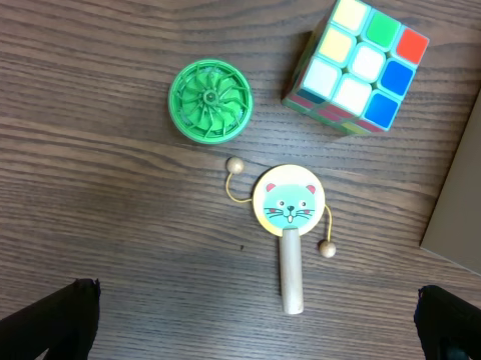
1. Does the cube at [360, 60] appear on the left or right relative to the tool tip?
Right, I think.
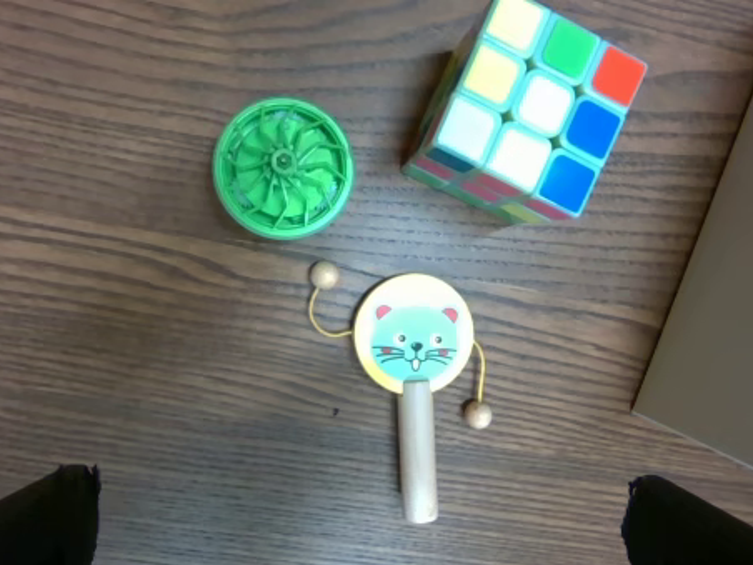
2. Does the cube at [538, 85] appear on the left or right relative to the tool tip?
Right, I think.
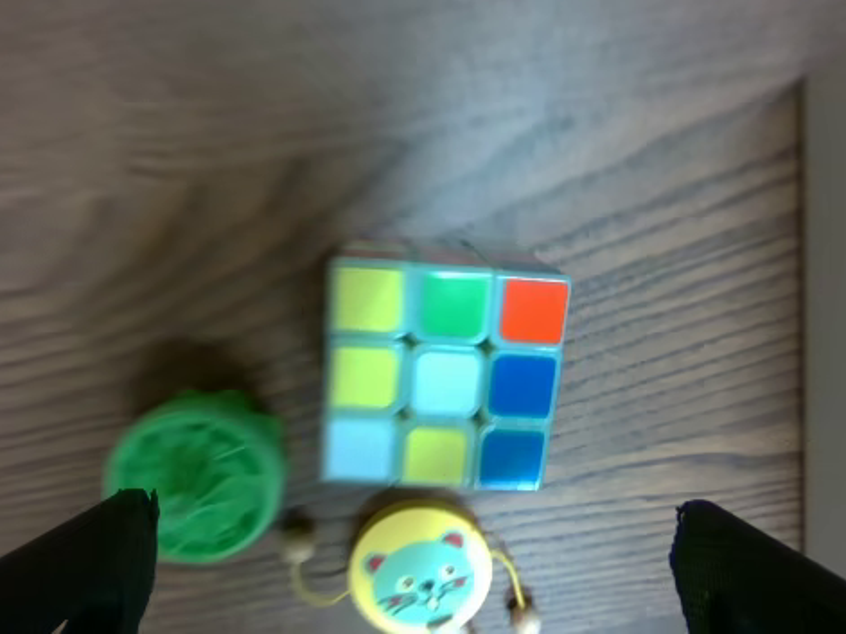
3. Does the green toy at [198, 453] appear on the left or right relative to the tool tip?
Left, I think.
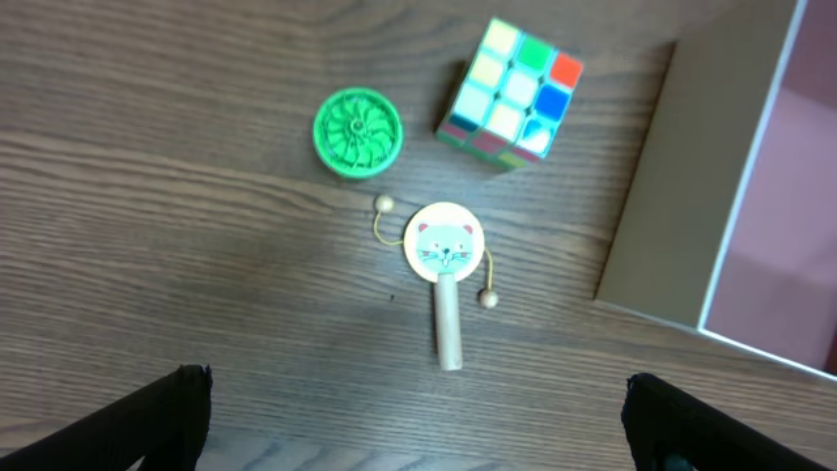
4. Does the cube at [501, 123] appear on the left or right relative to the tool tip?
Right, I think.
